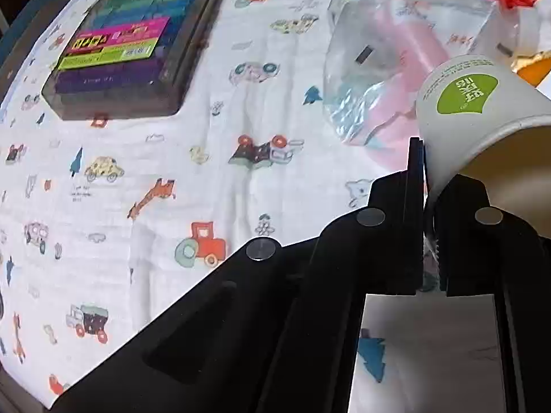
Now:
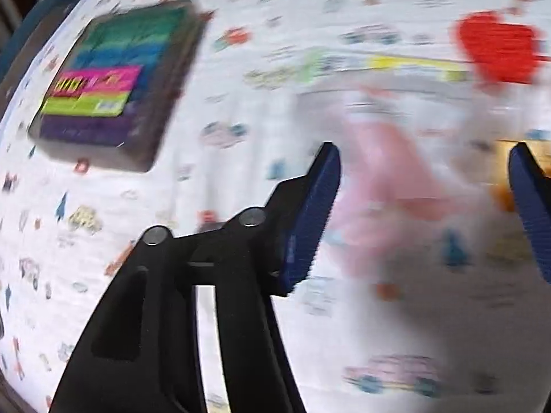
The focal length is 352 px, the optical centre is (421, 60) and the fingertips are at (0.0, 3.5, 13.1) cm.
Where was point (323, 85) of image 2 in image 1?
[365, 0]
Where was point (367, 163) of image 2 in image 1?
[411, 58]
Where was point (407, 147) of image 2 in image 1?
[441, 47]
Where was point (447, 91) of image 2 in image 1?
[470, 3]
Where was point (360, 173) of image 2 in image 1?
[402, 72]
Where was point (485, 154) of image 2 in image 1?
[508, 57]
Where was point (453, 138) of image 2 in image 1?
[478, 43]
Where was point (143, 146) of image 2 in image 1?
[172, 89]
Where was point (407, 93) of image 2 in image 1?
[437, 5]
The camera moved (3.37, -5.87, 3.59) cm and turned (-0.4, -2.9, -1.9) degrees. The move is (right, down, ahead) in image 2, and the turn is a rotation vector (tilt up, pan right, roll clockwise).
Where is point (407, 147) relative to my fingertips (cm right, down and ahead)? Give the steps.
Same point in image 1: (441, 47)
Lens distortion: small
Corrected for the turn = (441, 47) rotated by (0.4, 2.9, 1.9) degrees = (459, 45)
Shift in y = 45 - 147 = -102 px
Pixels from centre = 45 - 60 = -15 px
Depth = (focal length * move down - pixels from centre * move ahead) / shift = (352 * (-5.87) - (-15) * 3.59) / (-102) = (-2066.24 - (-53.85)) / (-102) = -2012.39 / (-102) = 19.7 cm
Right of the camera = (x - centre x) * depth / focal length = (407 - 421) * 19.7 / 352 = -0.8 cm
Down from the camera = (y - centre y) * depth / focal length = (147 - 60) * 19.7 / 352 = 4.9 cm
From the fingertips = (right, down, depth) - fingertips = (-0.8, 4.9, 19.7) - (0.0, 3.5, 13.1) = (-0.8, 1.4, 6.6) cm
Between the fingers? no
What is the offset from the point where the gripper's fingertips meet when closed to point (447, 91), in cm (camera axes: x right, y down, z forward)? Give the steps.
Same point in image 1: (470, 3)
Lens distortion: small
Corrected for the turn = (470, 3) rotated by (0.4, 2.9, 1.9) degrees = (490, 2)
Shift in y = 2 - 91 = -89 px
Pixels from centre = 2 - 60 = -58 px
Depth = (focal length * move down - pixels from centre * move ahead) / shift = (352 * (-5.87) - (-58) * 3.59) / (-89) = (-2066.24 - (-208.22)) / (-89) = -1858.02 / (-89) = 20.9 cm
Right of the camera = (x - centre x) * depth / focal length = (447 - 421) * 20.9 / 352 = 1.5 cm
Down from the camera = (y - centre y) * depth / focal length = (91 - 60) * 20.9 / 352 = 1.8 cm
From the fingertips = (right, down, depth) - fingertips = (1.5, 1.8, 20.9) - (0.0, 3.5, 13.1) = (1.5, -1.7, 7.8) cm
Between the fingers? no
